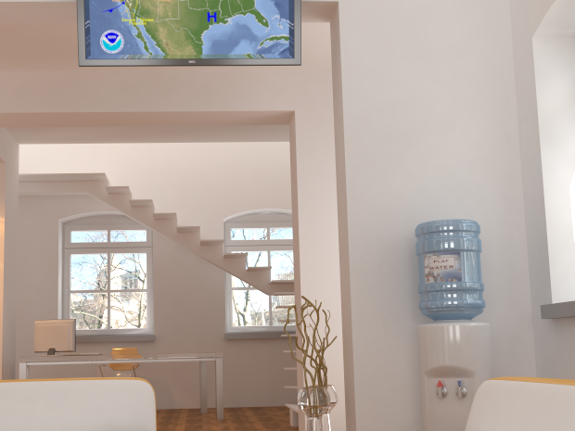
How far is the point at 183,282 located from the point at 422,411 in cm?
695

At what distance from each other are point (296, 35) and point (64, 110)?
318cm

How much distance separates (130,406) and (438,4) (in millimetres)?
3290

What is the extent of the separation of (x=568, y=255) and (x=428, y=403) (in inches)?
47.7

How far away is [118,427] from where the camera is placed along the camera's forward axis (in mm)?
3670

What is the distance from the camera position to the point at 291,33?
518 centimetres

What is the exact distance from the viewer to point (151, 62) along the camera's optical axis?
5.09m

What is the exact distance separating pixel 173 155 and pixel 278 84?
4.11 metres

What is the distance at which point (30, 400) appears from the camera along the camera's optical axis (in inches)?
144

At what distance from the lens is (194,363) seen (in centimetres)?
1115

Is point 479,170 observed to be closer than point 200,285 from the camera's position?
Yes

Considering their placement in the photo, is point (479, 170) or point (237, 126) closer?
point (479, 170)

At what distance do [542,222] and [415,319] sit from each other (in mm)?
942

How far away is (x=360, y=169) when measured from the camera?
17.0ft

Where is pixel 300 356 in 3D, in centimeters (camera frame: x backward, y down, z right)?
(-754, 129, 12)

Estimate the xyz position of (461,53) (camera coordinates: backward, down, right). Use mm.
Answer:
(-5390, -1043, 1114)

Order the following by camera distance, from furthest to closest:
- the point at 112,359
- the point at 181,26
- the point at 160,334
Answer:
the point at 160,334, the point at 112,359, the point at 181,26

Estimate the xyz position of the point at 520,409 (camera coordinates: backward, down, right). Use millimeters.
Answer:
(-2752, 640, 767)

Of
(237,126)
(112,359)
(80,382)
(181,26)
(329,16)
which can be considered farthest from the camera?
(237,126)

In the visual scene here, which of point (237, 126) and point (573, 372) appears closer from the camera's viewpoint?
point (573, 372)

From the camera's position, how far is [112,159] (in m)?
11.5

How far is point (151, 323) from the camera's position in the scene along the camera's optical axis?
11498 mm

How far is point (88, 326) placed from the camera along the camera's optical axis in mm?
13116
